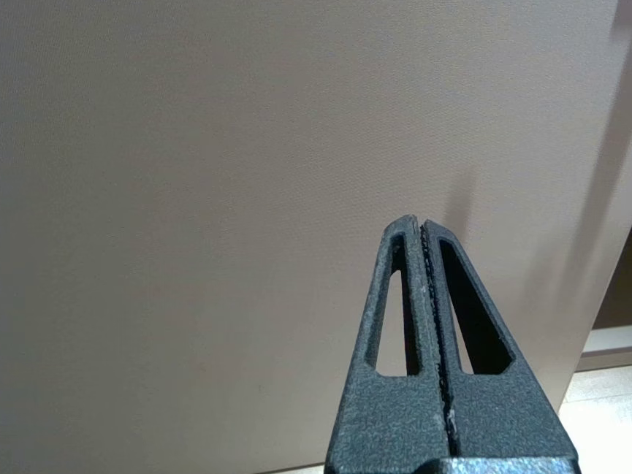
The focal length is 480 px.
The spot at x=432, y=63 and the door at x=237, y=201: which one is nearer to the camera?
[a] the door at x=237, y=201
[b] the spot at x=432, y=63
[b] the spot at x=432, y=63
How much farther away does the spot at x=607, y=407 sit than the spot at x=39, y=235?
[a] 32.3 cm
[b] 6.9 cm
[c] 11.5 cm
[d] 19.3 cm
[a] 32.3 cm
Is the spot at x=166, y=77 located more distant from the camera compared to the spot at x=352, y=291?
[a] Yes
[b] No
[b] No
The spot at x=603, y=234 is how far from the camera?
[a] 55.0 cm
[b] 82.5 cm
[a] 55.0 cm
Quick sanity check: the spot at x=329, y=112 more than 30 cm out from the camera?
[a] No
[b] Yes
[b] Yes
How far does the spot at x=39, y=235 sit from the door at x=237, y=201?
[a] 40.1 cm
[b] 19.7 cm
[b] 19.7 cm
